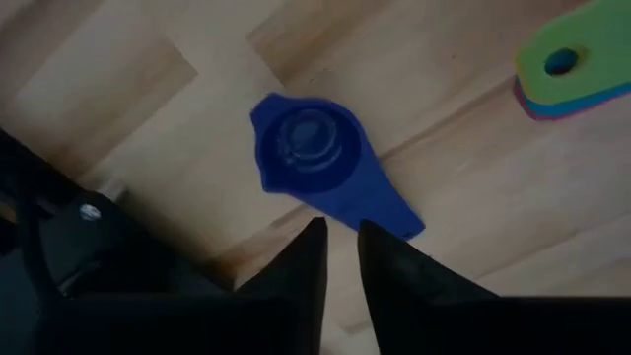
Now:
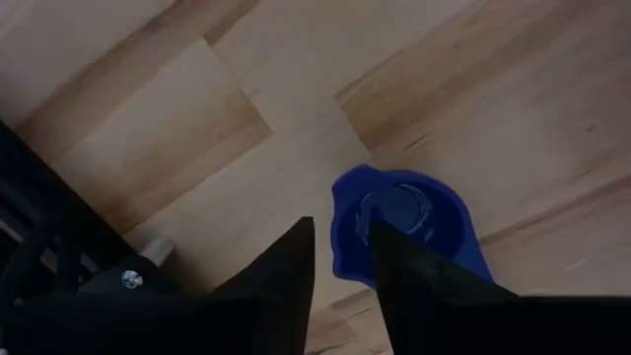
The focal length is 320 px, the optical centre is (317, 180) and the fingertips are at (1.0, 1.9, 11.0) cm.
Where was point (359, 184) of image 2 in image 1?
[272, 110]
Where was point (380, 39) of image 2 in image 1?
out of view
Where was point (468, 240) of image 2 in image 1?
[366, 156]
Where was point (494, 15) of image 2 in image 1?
out of view
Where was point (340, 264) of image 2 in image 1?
[268, 180]
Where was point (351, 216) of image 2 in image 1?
[271, 139]
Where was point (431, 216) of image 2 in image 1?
[337, 136]
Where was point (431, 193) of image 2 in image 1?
[334, 116]
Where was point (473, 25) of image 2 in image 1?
out of view
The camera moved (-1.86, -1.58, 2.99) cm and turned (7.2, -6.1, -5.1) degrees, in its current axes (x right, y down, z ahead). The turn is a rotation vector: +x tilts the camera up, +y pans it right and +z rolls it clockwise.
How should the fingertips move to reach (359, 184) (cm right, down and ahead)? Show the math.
In image 1: (272, 110)
Lens distortion: small
Without the rotation = (272, 110) rotated by (-7.2, 6.1, 5.1) degrees = (311, 150)
Shift in x = 311 - 359 = -48 px
Pixels from centre = 311 - 317 = -6 px
Depth = (focal length * move right - pixels from centre * move ahead) / shift = (320 * (-1.86) - (-6) * 2.99) / (-48) = (-595.2 - (-17.94)) / (-48) = -577.26 / (-48) = 12.0 cm
Right of the camera = (x - centre x) * depth / focal length = (359 - 317) * 12.0 / 320 = 1.6 cm
Down from the camera = (y - centre y) * depth / focal length = (184 - 180) * 12.0 / 320 = 0.1 cm
From the fingertips = (right, down, depth) - fingertips = (1.6, 0.1, 12.0) - (1.0, 1.9, 11.0) = (0.6, -1.8, 1.0) cm
Would closing now pinch that exact spot? no
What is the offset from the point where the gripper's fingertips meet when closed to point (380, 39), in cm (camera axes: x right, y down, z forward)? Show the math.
In image 1: out of view, so can't triangulate
Depth by eye ≈ 11.7 cm
Right of the camera = (x - centre x) * depth / focal length = (380 - 317) * 11.7 / 320 = 2.3 cm
Down from the camera = (y - centre y) * depth / focal length = (39 - 180) * 11.7 / 320 = -5.2 cm
From the fingertips = (right, down, depth) - fingertips = (2.3, -5.2, 11.7) - (1.0, 1.9, 11.0) = (1.3, -7.1, 0.7) cm
Would closing now pinch that exact spot? no
